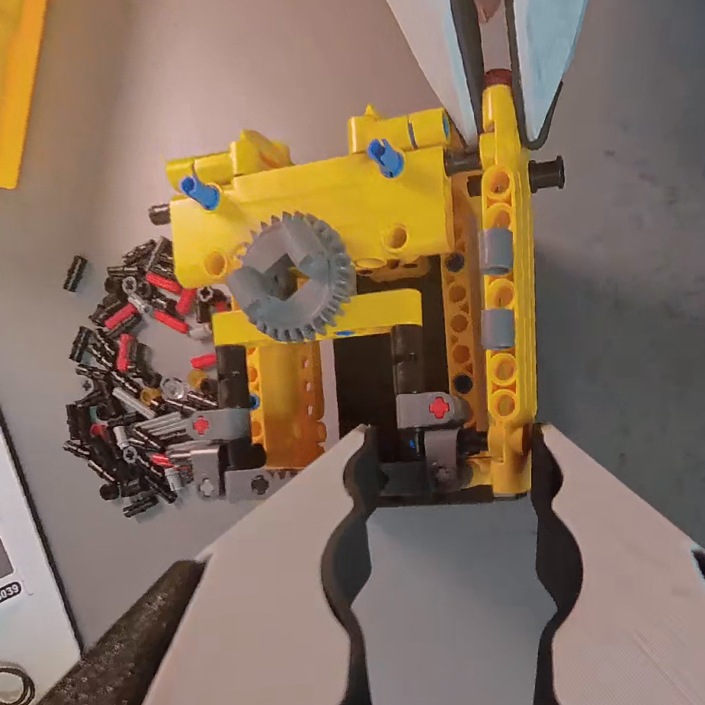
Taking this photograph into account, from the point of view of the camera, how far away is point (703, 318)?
20.5 centimetres

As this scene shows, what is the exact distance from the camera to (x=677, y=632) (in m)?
0.069

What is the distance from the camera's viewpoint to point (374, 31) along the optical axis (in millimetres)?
277

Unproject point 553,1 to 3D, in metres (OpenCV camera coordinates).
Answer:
(0.043, -0.067, 0.137)

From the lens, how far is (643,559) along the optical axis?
83mm

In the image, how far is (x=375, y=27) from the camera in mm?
278

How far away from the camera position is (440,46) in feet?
0.484

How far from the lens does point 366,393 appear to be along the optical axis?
0.549ft

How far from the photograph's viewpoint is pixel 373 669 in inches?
9.21

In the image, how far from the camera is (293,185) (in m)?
0.166
